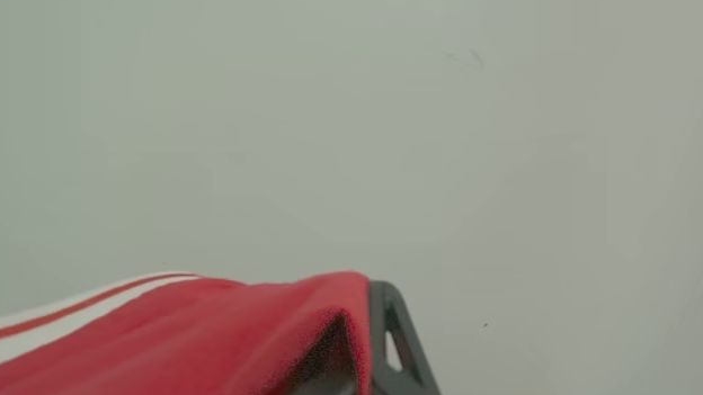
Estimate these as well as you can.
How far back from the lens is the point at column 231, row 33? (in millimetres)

395

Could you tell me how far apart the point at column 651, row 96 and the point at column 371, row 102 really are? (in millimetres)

303

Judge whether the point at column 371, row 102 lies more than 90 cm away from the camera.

no

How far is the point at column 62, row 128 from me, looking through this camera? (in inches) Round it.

15

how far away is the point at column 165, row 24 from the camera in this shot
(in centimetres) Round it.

38

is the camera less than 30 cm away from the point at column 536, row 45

no

